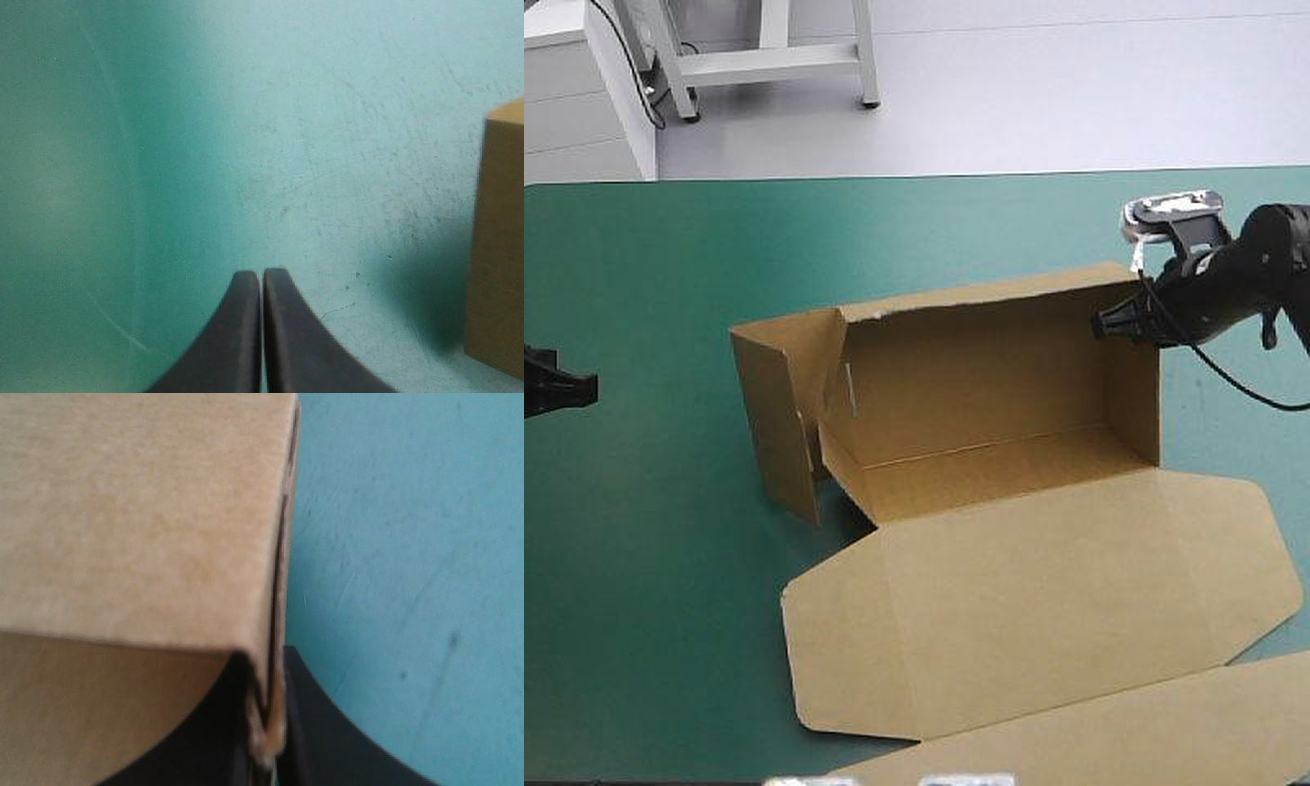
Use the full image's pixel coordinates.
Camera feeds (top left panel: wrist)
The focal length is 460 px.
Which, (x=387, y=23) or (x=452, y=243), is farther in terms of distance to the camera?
(x=387, y=23)

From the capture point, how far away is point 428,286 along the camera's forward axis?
370mm

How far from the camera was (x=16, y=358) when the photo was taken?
0.349 meters

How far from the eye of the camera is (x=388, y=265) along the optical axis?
1.237 feet

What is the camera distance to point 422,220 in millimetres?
393

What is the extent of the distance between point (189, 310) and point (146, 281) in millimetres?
42

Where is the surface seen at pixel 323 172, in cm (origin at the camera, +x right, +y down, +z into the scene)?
(5.4, -2.2, 41.2)

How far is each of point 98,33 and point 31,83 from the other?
8.5 centimetres

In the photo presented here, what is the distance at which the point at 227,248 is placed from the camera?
1.255 ft

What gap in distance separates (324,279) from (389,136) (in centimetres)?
15.0

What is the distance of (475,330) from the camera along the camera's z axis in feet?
1.039

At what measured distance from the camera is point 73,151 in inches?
16.54

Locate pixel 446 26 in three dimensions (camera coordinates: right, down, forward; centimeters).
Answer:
(19.0, -17.7, 48.0)

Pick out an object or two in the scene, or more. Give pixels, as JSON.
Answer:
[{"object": "box", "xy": [516, 252]}]

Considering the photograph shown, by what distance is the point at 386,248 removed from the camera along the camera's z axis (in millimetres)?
382

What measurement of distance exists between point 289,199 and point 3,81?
0.306 metres

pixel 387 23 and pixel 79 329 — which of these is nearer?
pixel 79 329
